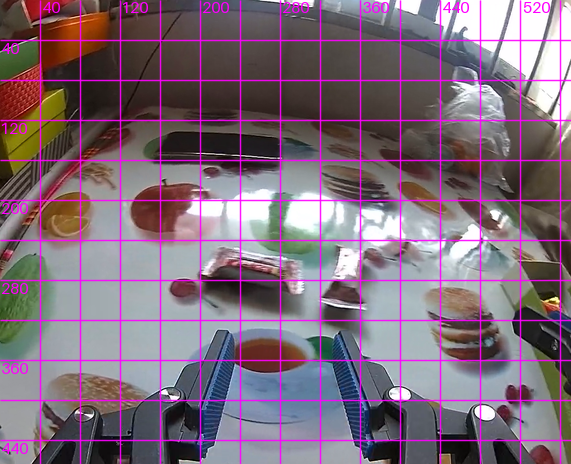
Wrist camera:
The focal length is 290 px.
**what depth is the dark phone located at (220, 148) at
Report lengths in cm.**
36.3

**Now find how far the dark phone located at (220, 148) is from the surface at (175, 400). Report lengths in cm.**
33.7

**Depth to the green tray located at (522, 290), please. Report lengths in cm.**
23.9

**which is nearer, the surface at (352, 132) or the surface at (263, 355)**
surface at (263, 355)

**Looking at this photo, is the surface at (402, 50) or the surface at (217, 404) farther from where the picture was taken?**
surface at (402, 50)

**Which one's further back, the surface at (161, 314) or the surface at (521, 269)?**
surface at (521, 269)

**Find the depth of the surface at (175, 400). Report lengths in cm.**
6.9

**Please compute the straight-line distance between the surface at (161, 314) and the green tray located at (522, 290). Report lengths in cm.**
35.1

